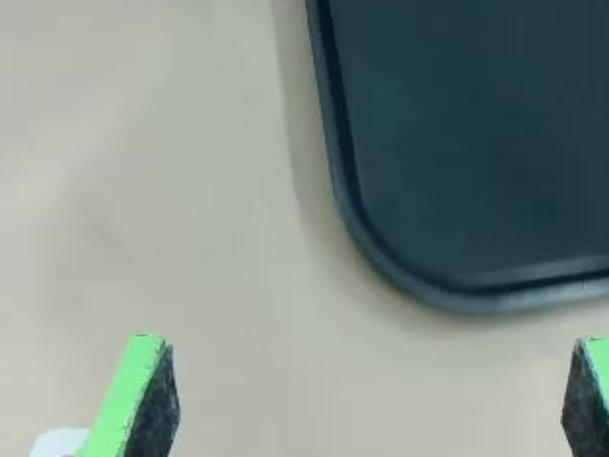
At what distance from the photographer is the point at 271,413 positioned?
0.255 m

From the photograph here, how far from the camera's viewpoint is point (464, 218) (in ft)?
0.956

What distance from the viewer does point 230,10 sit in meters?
0.303

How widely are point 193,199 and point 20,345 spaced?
0.088m

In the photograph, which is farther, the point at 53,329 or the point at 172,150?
the point at 172,150

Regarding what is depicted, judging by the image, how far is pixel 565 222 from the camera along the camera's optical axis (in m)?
0.300

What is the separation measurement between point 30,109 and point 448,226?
18.1 cm

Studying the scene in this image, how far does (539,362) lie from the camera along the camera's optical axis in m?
0.281

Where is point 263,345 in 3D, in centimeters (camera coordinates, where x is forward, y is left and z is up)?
(26.3, 1.6, -4.4)

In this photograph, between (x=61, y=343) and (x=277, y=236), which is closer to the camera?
(x=61, y=343)

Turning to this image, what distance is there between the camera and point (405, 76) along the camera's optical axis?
0.307 metres

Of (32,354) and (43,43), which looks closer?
(32,354)

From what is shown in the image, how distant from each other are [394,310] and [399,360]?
20 mm

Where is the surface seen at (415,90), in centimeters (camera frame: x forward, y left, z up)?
(30.6, -4.9, 6.1)

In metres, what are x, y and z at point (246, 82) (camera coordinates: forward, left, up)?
(0.294, 0.025, 0.062)

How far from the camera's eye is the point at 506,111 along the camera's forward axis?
1.024ft

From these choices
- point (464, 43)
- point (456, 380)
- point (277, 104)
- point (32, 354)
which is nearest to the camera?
point (32, 354)

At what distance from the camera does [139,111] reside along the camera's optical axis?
28.1 cm

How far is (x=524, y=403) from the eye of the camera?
274mm

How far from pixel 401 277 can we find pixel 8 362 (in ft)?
0.499

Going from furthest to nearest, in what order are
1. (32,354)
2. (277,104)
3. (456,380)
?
(277,104)
(456,380)
(32,354)

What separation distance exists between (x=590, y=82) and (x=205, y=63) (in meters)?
0.190

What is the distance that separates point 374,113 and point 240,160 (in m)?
0.062
